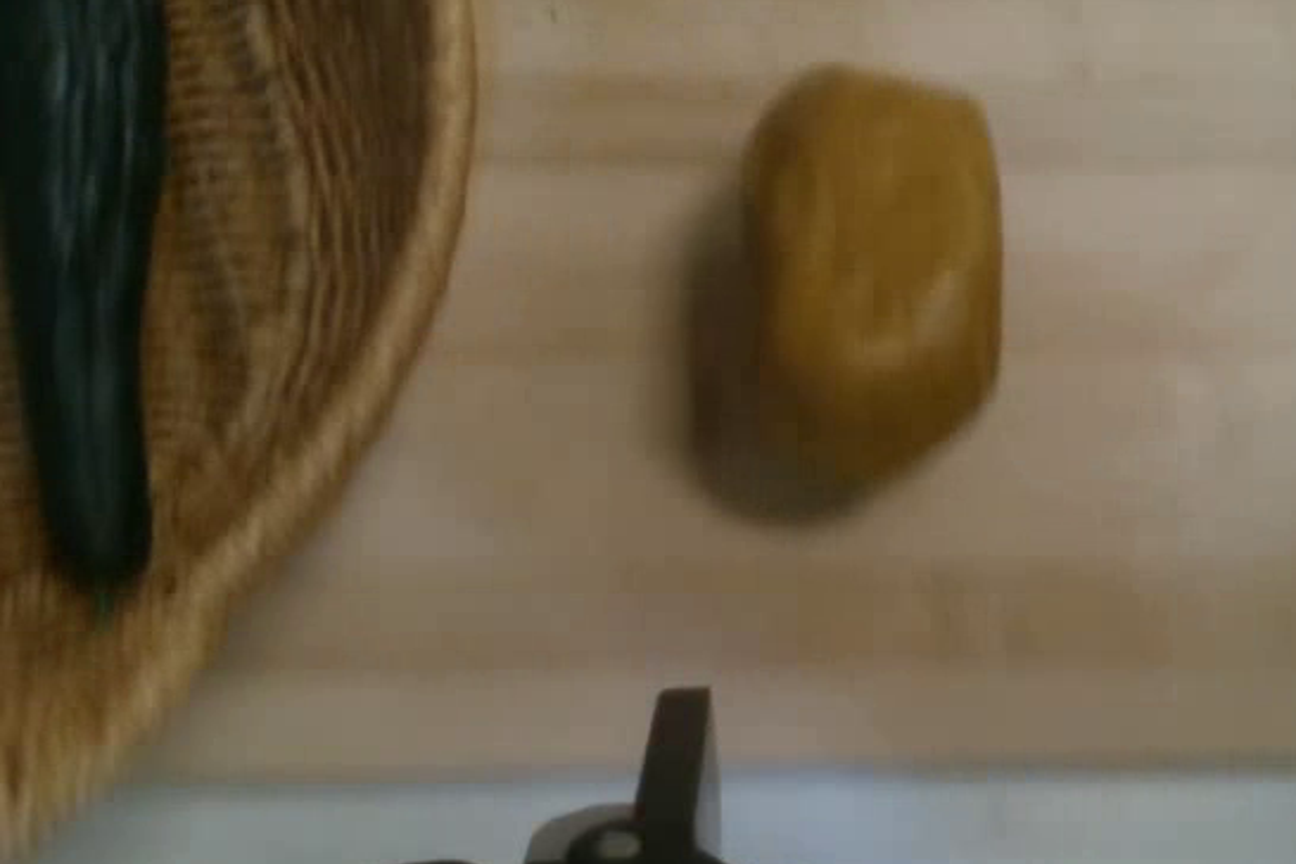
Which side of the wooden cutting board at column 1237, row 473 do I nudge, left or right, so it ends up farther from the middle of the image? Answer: Left
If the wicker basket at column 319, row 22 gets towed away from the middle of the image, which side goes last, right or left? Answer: Right
